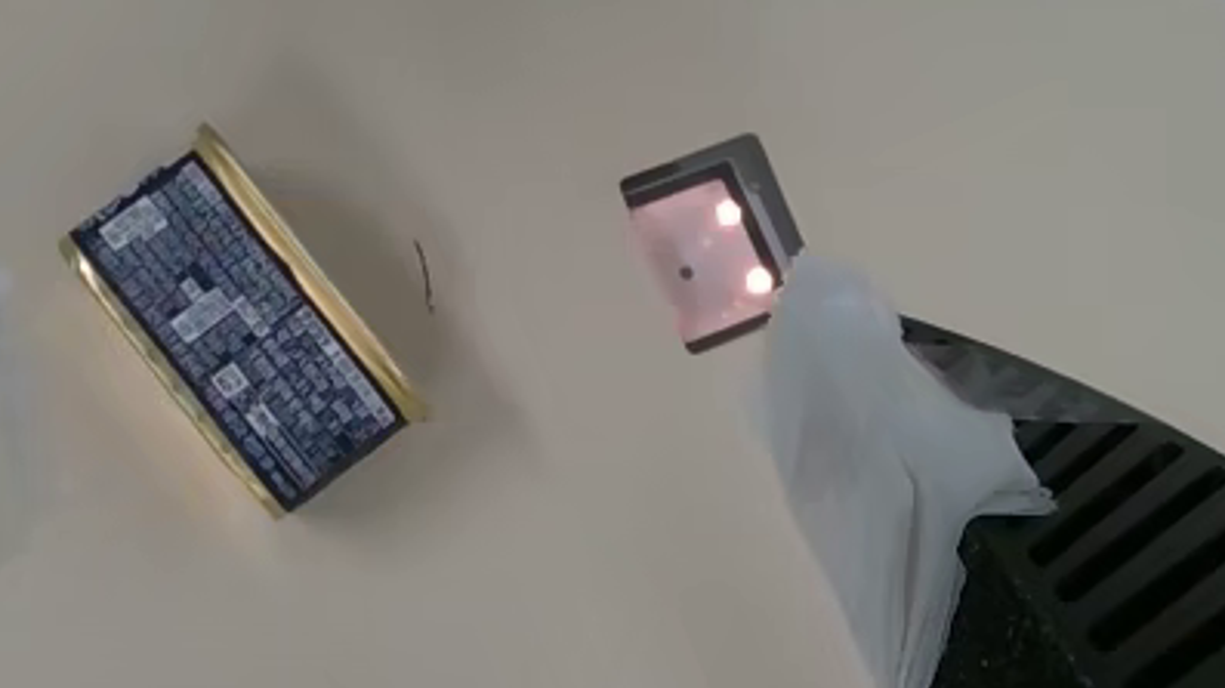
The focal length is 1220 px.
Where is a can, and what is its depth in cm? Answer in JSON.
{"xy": [245, 334], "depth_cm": 31.6}
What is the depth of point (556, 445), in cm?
37.5
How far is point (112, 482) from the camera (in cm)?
35.2
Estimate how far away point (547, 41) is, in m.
0.39
